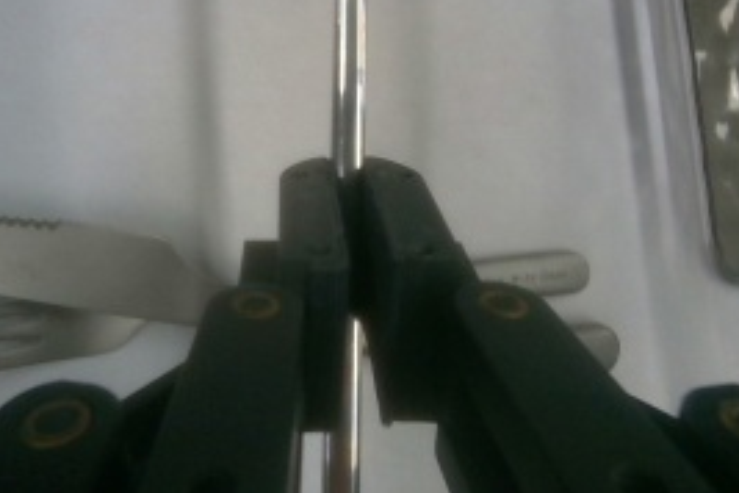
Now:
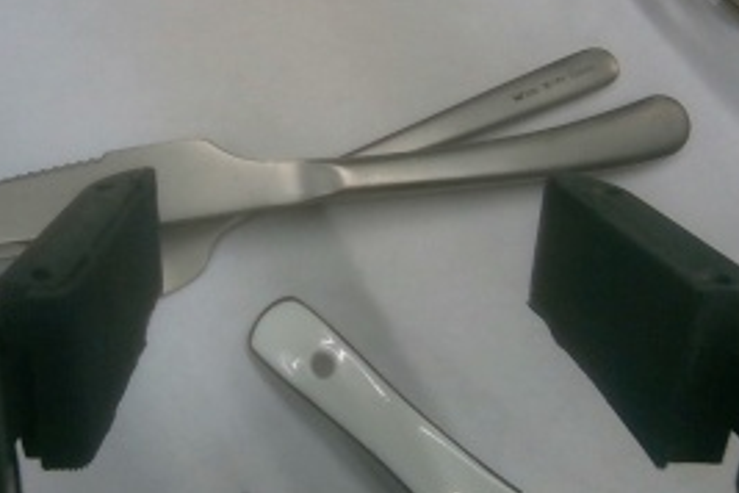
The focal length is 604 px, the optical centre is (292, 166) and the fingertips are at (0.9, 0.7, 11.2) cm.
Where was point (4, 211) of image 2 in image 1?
out of view
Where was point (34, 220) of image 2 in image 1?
out of view
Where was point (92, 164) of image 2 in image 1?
[45, 229]
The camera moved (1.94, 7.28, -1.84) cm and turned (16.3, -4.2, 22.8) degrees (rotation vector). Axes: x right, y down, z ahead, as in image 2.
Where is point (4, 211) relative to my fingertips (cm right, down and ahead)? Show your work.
In image 1: out of view, so can't triangulate
Depth ≈ 14.4 cm
Right of the camera = (x - centre x) × depth / focal length = (4 - 292) × 14.4 / 604 = -6.9 cm
Down from the camera = (y - centre y) × depth / focal length = (211 - 166) × 14.4 / 604 = 1.1 cm
Offset = (right, down, depth) - fingertips = (-6.9, 1.1, 14.4) - (0.9, 0.7, 11.2) = (-7.8, 0.4, 3.2) cm
Between the fingers? no
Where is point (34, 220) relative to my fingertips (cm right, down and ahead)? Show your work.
In image 1: out of view, so can't triangulate
Depth ≈ 14.4 cm
Right of the camera = (x - centre x) × depth / focal length = (34 - 292) × 14.4 / 604 = -6.2 cm
Down from the camera = (y - centre y) × depth / focal length = (220 - 166) × 14.4 / 604 = 1.3 cm
Offset = (right, down, depth) - fingertips = (-6.2, 1.3, 14.4) - (0.9, 0.7, 11.2) = (-7.1, 0.6, 3.2) cm
Between the fingers? no
